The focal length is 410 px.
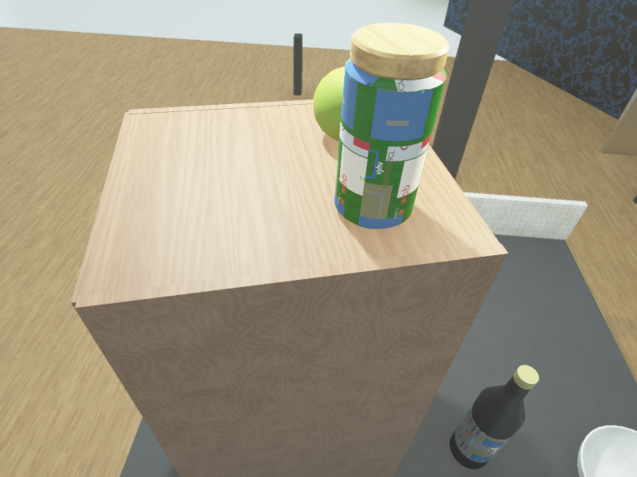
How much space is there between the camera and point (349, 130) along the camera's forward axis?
287 millimetres

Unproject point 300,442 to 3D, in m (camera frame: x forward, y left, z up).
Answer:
(0.518, 0.022, -0.256)

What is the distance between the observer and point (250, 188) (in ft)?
1.223

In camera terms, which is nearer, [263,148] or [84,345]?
[263,148]

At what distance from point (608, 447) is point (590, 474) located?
6.7 centimetres

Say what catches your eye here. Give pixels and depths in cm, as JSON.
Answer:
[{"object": "bottle", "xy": [492, 420], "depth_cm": 66.6}, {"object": "jar", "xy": [387, 121], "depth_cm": 26.6}]

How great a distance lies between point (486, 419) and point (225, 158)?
0.587 meters

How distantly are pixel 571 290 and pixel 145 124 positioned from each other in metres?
1.135

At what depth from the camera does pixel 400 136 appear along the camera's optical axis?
0.898 feet

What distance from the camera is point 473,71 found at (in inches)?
88.25

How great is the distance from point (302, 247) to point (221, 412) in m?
0.213

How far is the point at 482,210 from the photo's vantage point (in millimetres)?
1227

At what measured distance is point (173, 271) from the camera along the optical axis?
0.300 m

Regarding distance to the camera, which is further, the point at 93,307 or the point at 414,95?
the point at 93,307

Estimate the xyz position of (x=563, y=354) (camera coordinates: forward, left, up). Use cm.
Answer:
(97.8, -57.9, -27.6)

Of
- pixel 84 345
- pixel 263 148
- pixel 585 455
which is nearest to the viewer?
pixel 263 148

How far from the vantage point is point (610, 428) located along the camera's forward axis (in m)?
0.788

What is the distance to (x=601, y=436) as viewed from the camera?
2.627 feet
